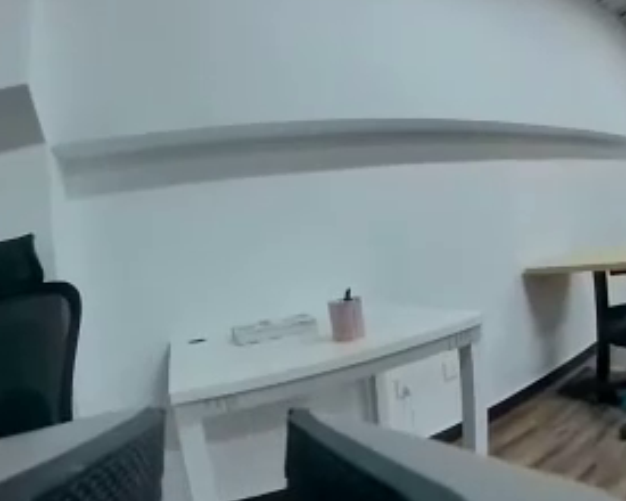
* **farther one between the surface at (545, 263) and the surface at (103, 354):** The surface at (545, 263).
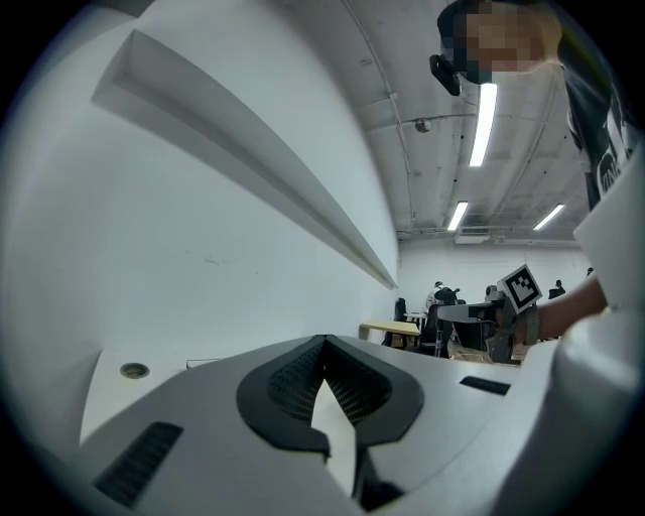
* **farther one between the surface at (290, 278) and the surface at (393, 128):** The surface at (393, 128).
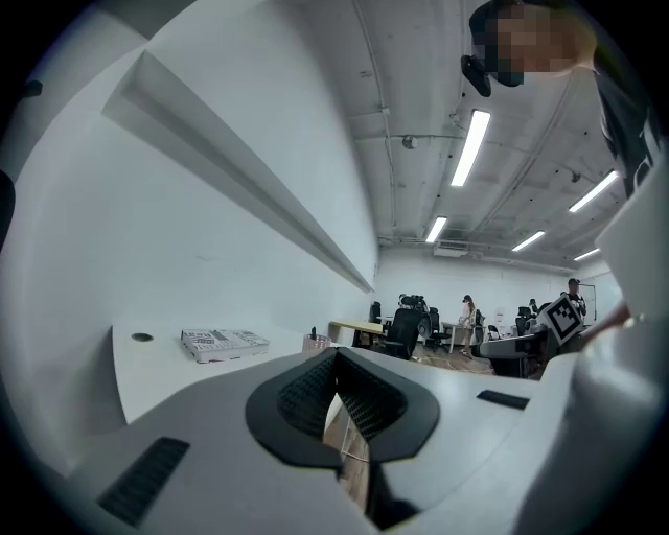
* **farther one between the surface at (353, 241) and the surface at (269, 237):** The surface at (353, 241).
